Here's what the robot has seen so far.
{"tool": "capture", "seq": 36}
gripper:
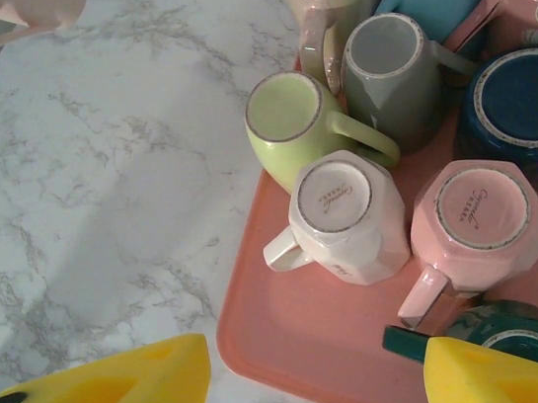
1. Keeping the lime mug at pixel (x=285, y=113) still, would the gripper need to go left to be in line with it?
yes
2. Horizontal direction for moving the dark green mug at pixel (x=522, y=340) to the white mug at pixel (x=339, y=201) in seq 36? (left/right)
left
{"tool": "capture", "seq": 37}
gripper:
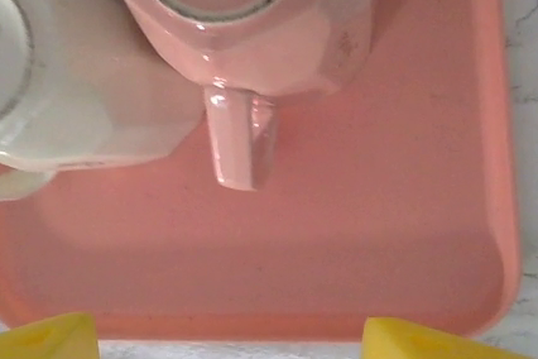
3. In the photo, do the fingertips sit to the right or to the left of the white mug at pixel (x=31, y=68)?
right
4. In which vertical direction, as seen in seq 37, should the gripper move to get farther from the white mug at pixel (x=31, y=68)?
down
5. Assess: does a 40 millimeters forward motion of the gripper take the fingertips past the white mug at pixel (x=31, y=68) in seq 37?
no
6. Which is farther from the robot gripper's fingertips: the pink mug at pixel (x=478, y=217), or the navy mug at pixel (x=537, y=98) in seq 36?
the navy mug
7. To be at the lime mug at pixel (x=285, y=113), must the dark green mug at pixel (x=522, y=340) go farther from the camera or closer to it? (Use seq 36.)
farther
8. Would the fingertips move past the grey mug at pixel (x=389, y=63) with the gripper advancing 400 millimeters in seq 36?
yes
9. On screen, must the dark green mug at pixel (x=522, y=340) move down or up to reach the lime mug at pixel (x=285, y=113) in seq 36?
up
